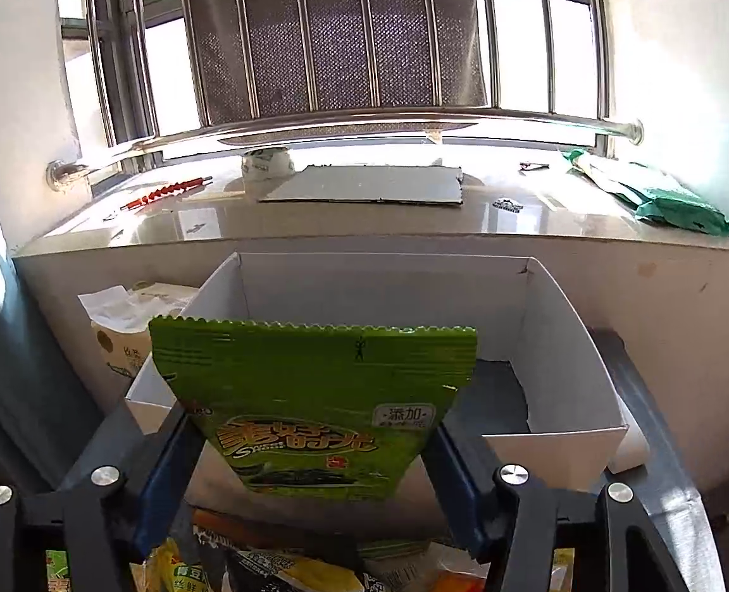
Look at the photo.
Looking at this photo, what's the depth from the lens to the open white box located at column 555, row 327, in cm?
28.1
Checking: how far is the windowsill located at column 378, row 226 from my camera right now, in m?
0.415
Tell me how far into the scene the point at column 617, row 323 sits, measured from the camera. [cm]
42.9
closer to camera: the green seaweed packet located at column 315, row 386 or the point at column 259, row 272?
green seaweed packet located at column 315, row 386
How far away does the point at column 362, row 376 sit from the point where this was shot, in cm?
8.4
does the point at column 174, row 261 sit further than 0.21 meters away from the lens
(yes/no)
yes
